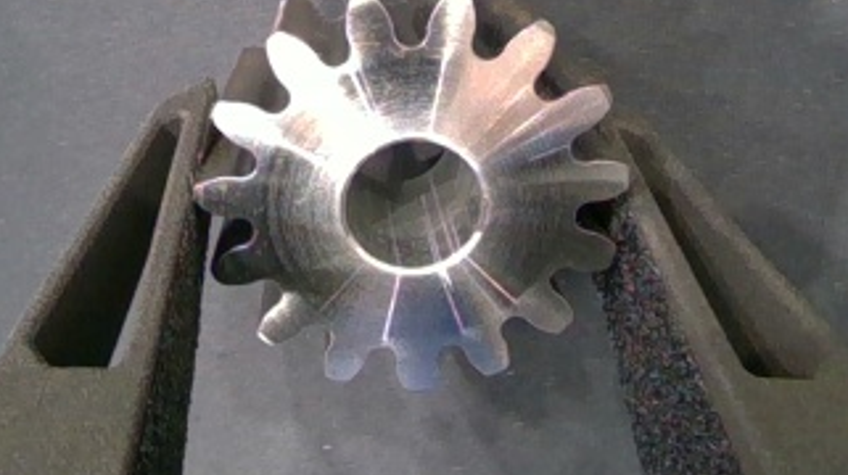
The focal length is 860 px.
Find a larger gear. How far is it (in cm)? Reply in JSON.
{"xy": [413, 193], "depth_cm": 10.9}
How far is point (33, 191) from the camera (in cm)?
16.8
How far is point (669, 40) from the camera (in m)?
0.13
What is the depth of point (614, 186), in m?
0.10
